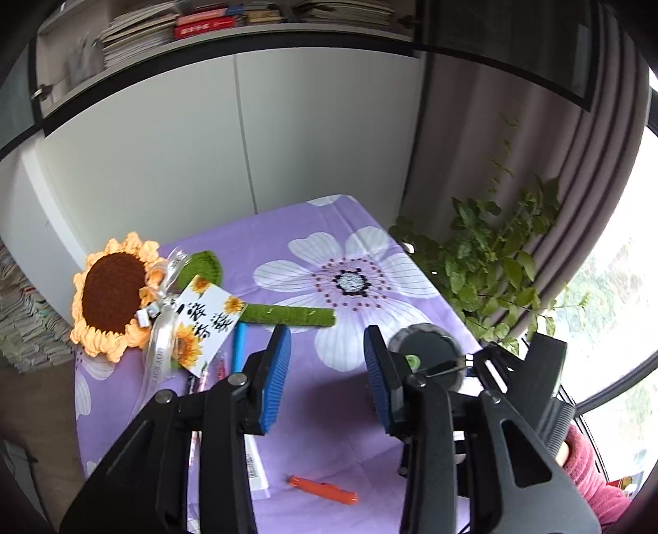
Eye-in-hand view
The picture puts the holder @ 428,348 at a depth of 18.8 cm.
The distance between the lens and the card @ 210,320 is 27.2 cm.
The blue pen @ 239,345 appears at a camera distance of 27.4 cm.
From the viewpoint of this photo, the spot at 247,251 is 38.7 cm away.
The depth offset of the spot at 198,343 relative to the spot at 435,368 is 7.5 cm.
